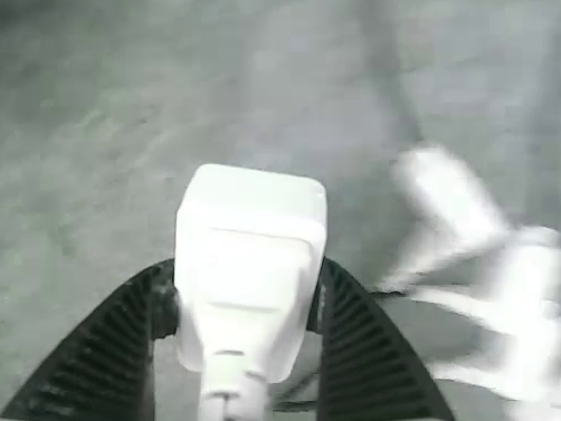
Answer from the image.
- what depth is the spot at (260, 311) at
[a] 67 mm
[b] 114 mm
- [b] 114 mm
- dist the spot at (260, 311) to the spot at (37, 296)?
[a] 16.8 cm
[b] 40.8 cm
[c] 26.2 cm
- [a] 16.8 cm
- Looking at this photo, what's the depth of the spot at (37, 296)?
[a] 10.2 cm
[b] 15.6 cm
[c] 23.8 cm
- [c] 23.8 cm
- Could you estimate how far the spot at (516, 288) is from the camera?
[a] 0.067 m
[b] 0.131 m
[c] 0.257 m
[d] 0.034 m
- [c] 0.257 m
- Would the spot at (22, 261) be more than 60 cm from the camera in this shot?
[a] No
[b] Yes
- [a] No
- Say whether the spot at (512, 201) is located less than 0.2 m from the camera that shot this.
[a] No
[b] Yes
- [a] No
